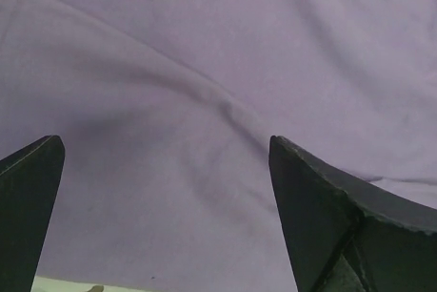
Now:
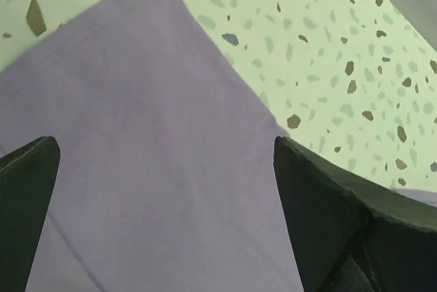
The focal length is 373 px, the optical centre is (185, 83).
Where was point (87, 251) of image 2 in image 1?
hidden
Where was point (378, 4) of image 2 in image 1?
out of view
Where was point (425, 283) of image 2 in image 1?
on the gripper
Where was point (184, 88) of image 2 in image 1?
out of view
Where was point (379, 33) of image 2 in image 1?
out of view
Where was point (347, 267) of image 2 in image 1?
on the gripper
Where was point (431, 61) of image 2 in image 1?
out of view
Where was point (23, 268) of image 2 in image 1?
on the gripper
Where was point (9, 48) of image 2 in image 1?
out of view
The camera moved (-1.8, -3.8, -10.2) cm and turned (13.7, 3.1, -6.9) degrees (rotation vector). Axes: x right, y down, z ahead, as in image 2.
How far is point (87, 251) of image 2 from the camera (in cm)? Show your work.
In image 1: hidden, so can't triangulate
Depth: about 28.1 cm
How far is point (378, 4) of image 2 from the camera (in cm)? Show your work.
In image 1: out of view, so can't triangulate
Depth: about 48.5 cm
